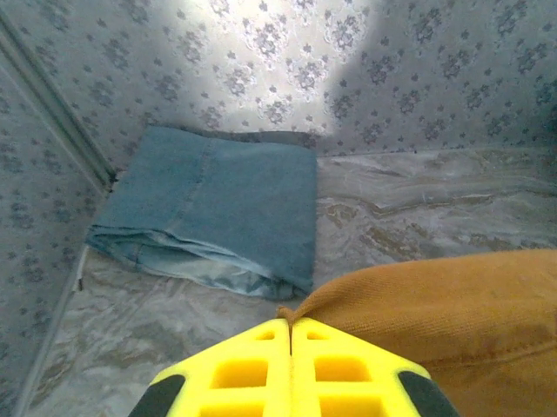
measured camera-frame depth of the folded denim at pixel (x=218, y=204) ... 0.557 m
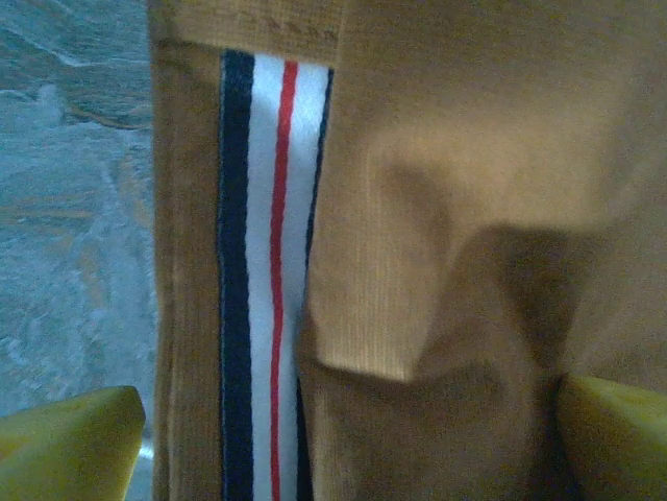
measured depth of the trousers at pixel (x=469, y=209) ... 0.089 m
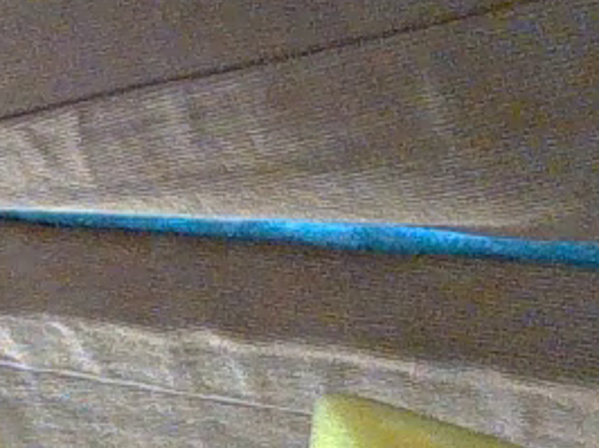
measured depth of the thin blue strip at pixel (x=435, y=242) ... 0.145 m
